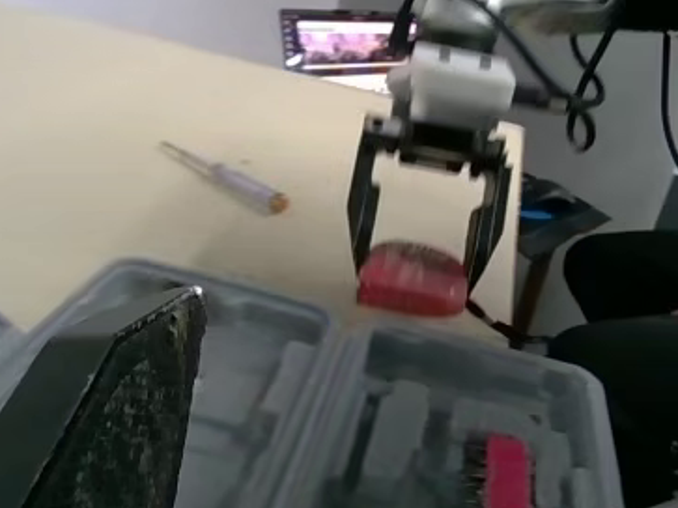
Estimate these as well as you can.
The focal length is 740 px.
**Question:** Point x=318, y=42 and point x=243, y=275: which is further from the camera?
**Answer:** point x=318, y=42

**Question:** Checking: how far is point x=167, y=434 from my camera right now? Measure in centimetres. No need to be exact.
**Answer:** 9 cm

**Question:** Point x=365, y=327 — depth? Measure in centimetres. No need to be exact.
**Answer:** 35 cm

